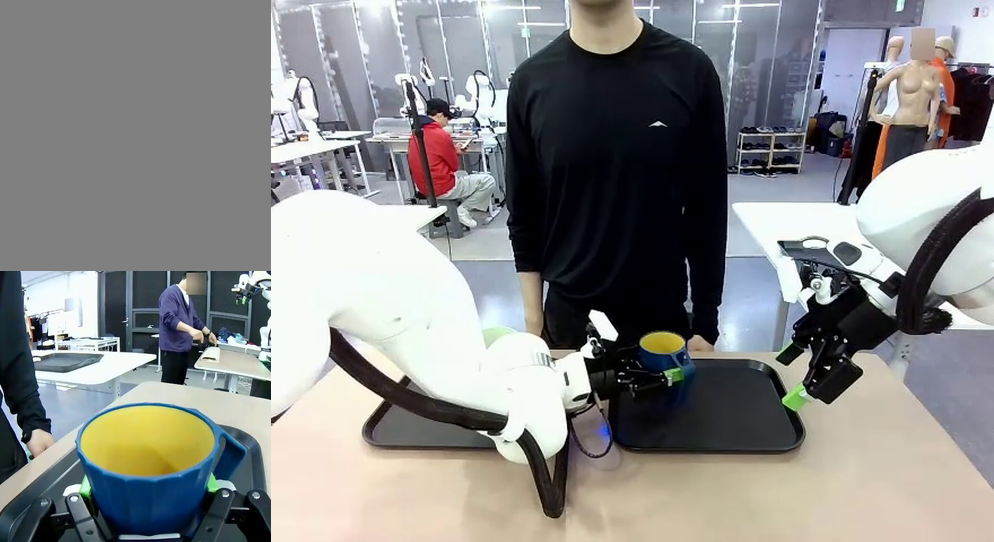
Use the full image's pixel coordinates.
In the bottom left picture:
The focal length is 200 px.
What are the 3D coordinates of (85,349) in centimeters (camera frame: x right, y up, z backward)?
(-91.8, 103.2, -356.9)

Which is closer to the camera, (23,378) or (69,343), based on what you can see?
(23,378)

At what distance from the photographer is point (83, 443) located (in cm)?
10.6

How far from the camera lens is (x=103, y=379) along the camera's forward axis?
0.714 metres

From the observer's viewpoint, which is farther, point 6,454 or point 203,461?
point 6,454

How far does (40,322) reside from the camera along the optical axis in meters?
4.947

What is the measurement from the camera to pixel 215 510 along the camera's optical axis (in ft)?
0.270

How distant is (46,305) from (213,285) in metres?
4.617

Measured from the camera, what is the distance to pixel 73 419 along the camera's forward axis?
7.343 ft

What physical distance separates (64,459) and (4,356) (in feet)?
0.673

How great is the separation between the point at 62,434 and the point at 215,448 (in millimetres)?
2038

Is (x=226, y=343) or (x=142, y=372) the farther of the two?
(x=142, y=372)

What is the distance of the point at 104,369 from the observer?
834 mm

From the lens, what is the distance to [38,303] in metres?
5.263

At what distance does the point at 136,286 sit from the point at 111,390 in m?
4.311

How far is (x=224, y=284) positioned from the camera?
11.523ft

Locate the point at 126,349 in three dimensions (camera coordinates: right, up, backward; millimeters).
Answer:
(-230, 1444, -5029)
